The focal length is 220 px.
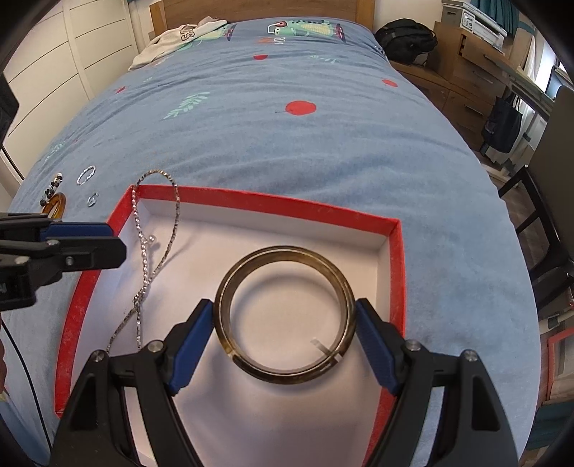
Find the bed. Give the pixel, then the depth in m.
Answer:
[287,144], 0.219 m

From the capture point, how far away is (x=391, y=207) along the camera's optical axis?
170 millimetres

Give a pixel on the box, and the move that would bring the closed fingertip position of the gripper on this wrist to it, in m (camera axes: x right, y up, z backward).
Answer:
(393, 273), offset (0.062, 0.019, 0.014)

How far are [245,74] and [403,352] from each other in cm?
51.2

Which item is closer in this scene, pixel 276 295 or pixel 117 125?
pixel 276 295

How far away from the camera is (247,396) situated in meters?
0.108

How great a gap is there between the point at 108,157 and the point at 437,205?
43.1cm

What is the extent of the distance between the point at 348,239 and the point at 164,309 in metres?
0.139

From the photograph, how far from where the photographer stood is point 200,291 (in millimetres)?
143

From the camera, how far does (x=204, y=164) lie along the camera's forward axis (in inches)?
8.23

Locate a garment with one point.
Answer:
[179, 36]

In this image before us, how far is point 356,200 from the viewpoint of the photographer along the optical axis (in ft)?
0.573

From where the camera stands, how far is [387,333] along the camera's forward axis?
78 mm

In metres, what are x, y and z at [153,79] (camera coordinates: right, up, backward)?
(-0.409, 0.509, -0.458)

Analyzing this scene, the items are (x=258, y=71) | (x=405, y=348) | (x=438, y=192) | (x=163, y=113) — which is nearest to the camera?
(x=405, y=348)

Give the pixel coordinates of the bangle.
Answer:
(285, 318)

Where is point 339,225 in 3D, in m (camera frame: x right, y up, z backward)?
(0.036, 0.011, -0.137)

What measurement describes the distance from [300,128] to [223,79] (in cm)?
28.0

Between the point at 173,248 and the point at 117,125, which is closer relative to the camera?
the point at 173,248

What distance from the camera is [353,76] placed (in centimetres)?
37.1

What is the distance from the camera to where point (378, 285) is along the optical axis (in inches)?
5.33
